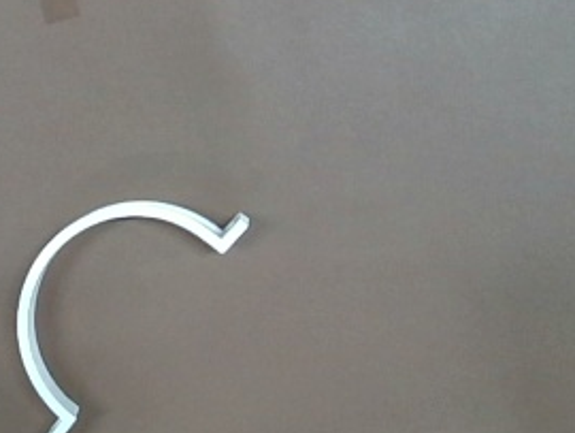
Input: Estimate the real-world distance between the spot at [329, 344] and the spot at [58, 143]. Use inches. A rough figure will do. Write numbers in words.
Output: Nine inches
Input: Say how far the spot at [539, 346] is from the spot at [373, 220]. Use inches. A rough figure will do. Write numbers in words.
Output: Six inches
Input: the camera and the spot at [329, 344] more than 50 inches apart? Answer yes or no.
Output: No
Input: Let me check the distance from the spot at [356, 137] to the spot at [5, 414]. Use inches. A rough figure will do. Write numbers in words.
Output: Twelve inches
